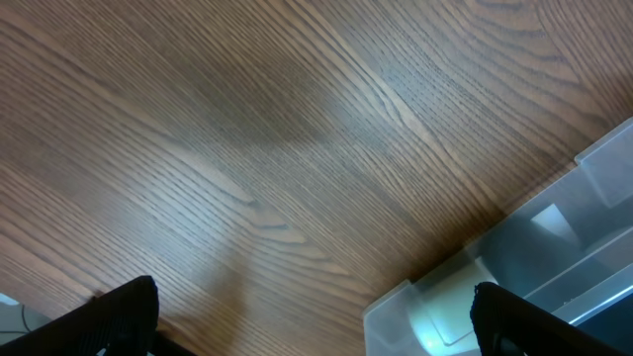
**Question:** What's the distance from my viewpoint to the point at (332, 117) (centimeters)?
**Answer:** Approximately 28.8 centimeters

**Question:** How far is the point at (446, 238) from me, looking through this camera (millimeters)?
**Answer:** Approximately 338 millimeters

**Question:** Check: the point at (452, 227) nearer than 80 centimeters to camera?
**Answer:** Yes

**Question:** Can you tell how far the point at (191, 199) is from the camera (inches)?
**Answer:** Approximately 12.2 inches

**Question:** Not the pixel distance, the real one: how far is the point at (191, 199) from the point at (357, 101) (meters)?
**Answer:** Approximately 0.182 meters

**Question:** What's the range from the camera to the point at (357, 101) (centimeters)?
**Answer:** Approximately 28.4 centimeters

